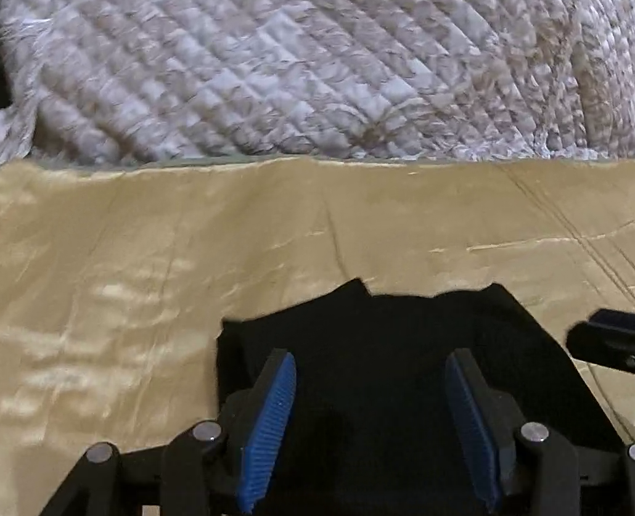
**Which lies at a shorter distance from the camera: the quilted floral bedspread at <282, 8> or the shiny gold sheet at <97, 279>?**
shiny gold sheet

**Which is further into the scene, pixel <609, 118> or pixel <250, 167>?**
pixel <609, 118>

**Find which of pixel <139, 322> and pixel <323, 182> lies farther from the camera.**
pixel <323, 182>

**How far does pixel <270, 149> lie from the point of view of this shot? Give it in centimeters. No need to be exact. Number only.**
46

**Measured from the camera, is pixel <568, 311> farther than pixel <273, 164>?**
Nope.

